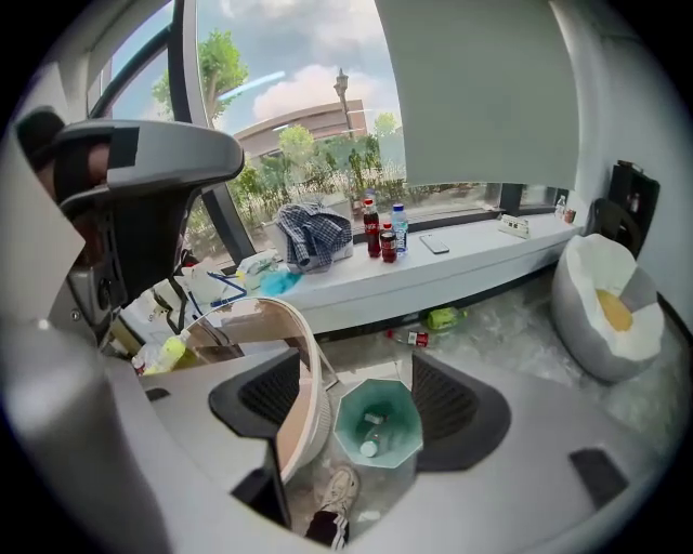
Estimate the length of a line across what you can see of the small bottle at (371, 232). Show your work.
Real size ≈ 23.5 cm
Edge pixels: (369, 198), (374, 256)
Apparent size = sqrt((374 - 369)^2 + (256 - 198)^2) = 58 px
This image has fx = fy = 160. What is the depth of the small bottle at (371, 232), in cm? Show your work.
Depth = focal length * real size / apparent size = 160 * 23.5 / 58 = 64.8 cm
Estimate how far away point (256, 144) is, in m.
0.548
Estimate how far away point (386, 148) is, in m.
0.625
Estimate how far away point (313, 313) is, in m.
0.639
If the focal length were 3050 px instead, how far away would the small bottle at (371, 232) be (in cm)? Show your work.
Depth = focal length * real size / apparent size = 3050 * 23.5 / 58 = 1235.8 cm
